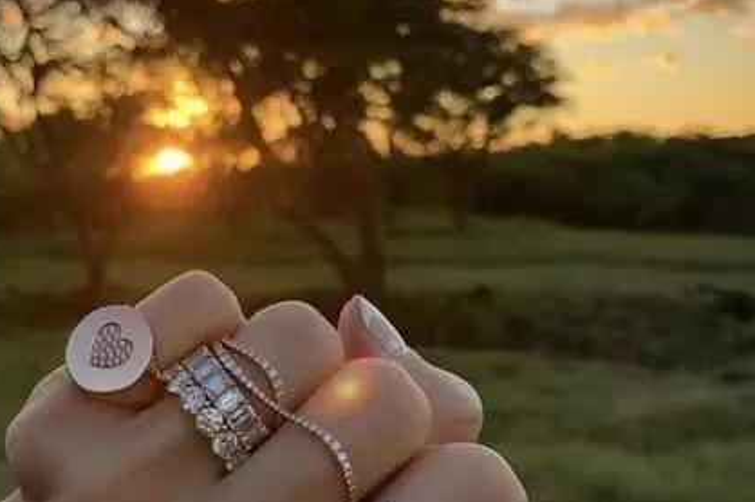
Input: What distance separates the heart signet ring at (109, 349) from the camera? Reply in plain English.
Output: The camera is 0.388 m from the heart signet ring at (109, 349).
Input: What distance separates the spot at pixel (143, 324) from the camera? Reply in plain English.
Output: The camera is 0.394 m from the spot at pixel (143, 324).
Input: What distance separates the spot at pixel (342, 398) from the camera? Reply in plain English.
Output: The camera is 0.389 m from the spot at pixel (342, 398).
